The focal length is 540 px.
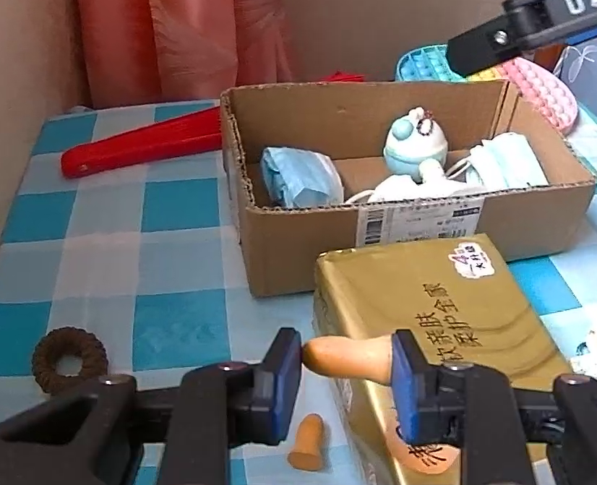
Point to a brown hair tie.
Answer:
[71, 359]

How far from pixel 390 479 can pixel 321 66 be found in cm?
114.1

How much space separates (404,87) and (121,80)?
0.375 metres

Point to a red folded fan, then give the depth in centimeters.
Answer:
[140,152], 41.9 centimeters

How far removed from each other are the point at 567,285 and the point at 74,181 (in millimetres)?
377

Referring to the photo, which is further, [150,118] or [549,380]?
[150,118]

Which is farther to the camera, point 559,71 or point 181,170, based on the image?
point 559,71

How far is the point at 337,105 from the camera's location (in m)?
0.388

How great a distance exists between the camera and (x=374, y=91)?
38.6cm

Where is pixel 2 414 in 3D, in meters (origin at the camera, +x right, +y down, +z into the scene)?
(-0.165, 0.096, 0.255)

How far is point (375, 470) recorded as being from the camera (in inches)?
8.06

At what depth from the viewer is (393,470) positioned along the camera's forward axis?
0.186 m

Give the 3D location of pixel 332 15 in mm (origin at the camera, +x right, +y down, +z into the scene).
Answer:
(69, -507, 1132)

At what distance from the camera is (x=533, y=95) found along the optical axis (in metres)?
0.517

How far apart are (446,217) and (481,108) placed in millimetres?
159

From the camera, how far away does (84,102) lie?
62.5 centimetres

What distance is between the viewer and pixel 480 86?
0.396 m

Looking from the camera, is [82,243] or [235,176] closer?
[235,176]

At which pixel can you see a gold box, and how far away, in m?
(433, 314), 0.236 m

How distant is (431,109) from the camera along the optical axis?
0.404m

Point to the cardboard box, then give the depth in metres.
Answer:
[411, 228], 0.297 metres

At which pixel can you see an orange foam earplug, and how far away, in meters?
[346, 355], 0.150 meters
